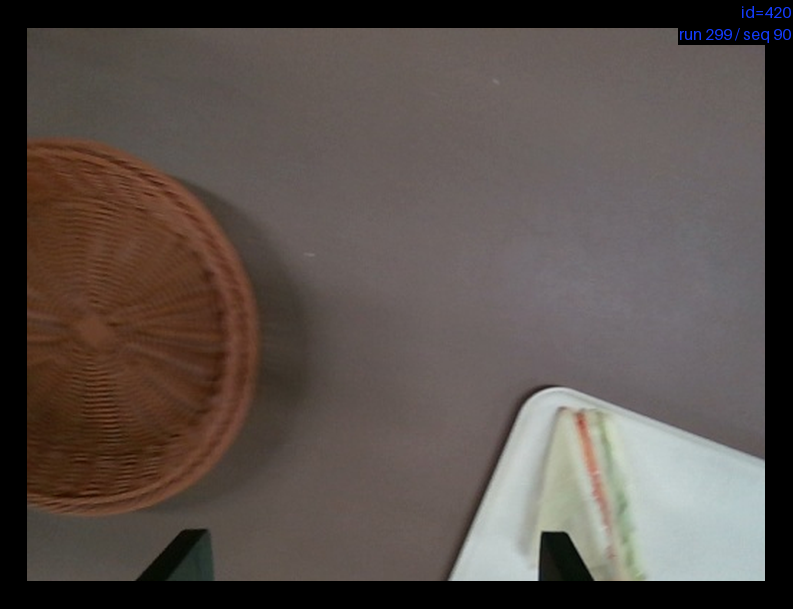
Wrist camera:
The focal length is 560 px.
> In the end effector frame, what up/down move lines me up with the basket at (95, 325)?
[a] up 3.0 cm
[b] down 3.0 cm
a
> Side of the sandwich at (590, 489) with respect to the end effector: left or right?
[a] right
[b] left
a
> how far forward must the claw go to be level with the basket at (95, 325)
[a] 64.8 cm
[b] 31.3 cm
b
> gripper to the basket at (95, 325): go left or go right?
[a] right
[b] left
b
